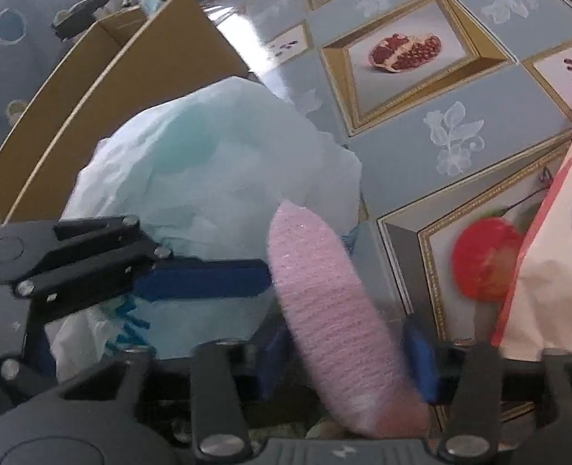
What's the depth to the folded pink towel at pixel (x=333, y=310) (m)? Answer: 0.120 m
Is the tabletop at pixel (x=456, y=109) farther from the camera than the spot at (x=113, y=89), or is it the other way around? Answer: The spot at (x=113, y=89)
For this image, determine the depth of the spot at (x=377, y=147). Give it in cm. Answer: 26.3 cm
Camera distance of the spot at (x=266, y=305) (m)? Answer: 0.191 m
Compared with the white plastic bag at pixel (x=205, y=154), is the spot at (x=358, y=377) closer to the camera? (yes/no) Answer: Yes
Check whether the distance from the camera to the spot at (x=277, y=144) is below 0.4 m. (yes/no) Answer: Yes
